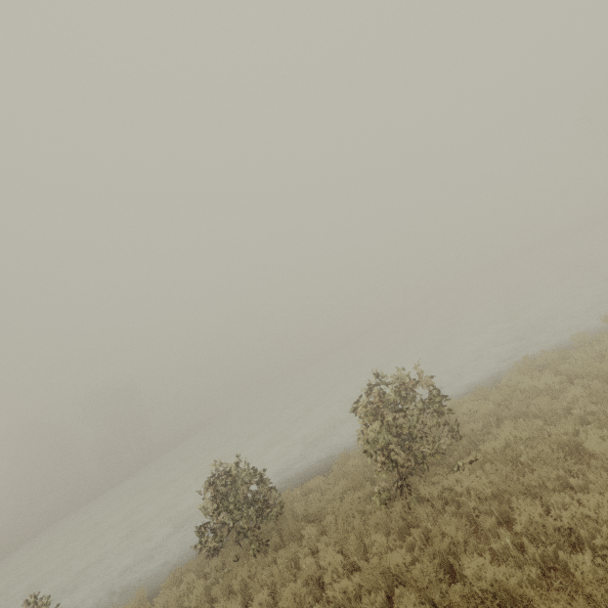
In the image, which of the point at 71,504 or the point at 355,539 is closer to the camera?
the point at 355,539

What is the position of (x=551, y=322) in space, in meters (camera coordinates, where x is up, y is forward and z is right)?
(-0.92, 15.64, 12.35)

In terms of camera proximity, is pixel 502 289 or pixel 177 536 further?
pixel 502 289

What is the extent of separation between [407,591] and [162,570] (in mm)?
10421

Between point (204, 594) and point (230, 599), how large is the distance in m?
1.46

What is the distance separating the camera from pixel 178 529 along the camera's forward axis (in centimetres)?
1448

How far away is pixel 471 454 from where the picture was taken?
803cm

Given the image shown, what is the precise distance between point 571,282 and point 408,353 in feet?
41.9

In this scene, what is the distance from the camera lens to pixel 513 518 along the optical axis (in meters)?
5.62

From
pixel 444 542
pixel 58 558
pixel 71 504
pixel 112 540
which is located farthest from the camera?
pixel 71 504

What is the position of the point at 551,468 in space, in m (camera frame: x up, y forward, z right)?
(-3.15, 6.03, 4.73)

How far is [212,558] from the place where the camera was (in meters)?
9.47

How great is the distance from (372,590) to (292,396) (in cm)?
3278

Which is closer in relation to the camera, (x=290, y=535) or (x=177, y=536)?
(x=290, y=535)

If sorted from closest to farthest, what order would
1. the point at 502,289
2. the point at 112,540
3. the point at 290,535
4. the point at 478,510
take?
the point at 478,510
the point at 290,535
the point at 112,540
the point at 502,289

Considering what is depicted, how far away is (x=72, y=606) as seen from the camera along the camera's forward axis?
12224 millimetres

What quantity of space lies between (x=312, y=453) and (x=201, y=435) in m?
34.2

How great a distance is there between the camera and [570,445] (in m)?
6.64

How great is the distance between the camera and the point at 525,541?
16.2 feet

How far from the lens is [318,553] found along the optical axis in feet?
24.5
